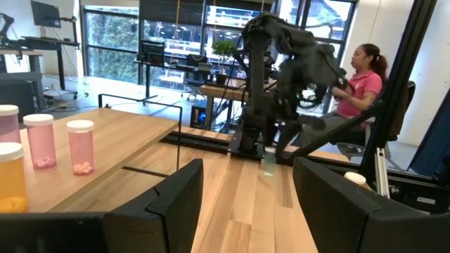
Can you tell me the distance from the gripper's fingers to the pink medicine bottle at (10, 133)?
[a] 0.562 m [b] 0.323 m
b
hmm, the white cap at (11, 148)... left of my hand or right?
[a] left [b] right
a
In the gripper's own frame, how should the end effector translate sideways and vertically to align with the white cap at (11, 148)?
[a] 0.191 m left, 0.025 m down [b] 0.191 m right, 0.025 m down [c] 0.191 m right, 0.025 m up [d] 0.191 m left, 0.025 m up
a
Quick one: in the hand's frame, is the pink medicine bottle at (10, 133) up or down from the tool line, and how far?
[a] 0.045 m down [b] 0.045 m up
a
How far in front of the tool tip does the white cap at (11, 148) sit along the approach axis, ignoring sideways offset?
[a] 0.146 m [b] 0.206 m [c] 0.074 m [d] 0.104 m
c
